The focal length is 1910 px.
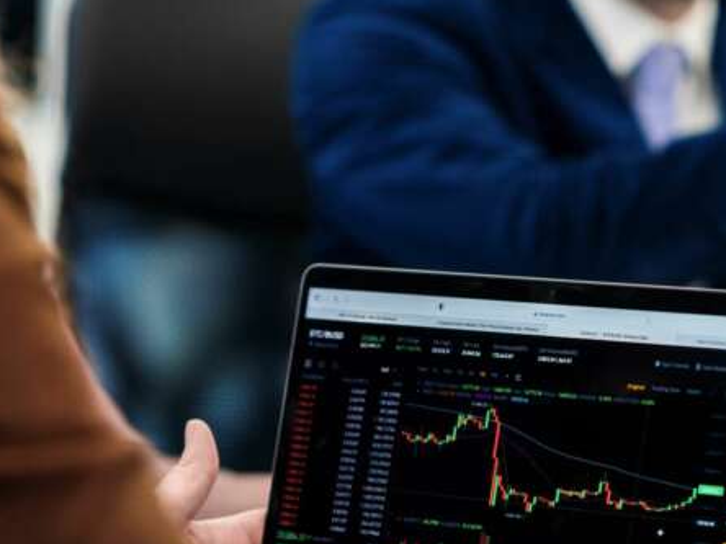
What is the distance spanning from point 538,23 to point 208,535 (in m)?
0.91

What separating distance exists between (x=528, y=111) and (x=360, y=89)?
18 centimetres

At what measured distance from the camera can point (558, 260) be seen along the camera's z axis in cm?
158

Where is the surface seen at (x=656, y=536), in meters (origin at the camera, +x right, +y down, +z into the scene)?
(0.15, 0.13, 0.94)

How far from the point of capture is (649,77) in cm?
186

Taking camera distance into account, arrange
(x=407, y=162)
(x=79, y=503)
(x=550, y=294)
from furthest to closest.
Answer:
(x=407, y=162), (x=550, y=294), (x=79, y=503)

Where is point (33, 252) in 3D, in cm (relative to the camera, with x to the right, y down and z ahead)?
(-10, -1, 60)

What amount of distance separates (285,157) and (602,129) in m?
0.32

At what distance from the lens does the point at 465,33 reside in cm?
179

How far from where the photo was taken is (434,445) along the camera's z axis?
996 millimetres

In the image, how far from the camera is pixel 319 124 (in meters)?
1.77

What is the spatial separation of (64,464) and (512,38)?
129cm

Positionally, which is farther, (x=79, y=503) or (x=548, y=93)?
(x=548, y=93)

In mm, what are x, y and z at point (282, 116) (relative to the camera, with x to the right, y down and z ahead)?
(-79, -152, 1884)

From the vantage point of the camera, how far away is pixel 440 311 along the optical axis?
1.03 meters

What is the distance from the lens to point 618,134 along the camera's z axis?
1768 millimetres

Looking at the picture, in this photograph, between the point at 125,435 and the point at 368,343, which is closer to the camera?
the point at 125,435

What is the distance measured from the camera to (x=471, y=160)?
1.64 metres

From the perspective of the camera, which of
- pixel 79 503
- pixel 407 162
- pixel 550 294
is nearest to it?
pixel 79 503

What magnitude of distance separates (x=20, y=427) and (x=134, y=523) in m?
0.05

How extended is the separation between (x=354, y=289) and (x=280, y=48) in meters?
0.87

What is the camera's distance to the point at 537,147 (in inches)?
68.7

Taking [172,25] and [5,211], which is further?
[172,25]
